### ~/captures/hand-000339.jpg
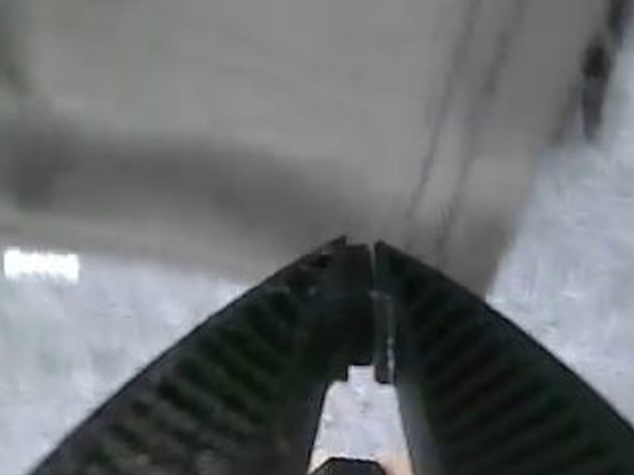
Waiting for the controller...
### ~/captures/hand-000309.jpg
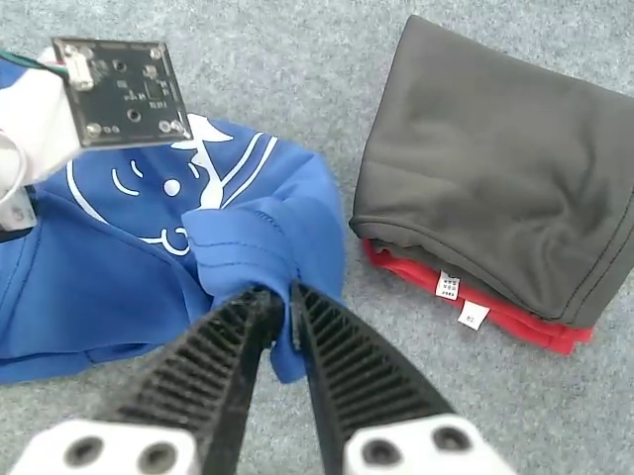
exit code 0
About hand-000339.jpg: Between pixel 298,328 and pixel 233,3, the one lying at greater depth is pixel 233,3.
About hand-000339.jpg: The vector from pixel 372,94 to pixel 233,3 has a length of 3 centimetres.
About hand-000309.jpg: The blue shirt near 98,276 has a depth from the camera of 24 centimetres.
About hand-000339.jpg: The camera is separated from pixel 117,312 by 22 centimetres.
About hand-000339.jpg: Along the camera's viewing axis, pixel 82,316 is 22 centimetres out.
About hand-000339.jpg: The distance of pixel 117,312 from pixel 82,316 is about 1 centimetre.
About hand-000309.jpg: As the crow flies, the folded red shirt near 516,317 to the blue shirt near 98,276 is 25 centimetres.
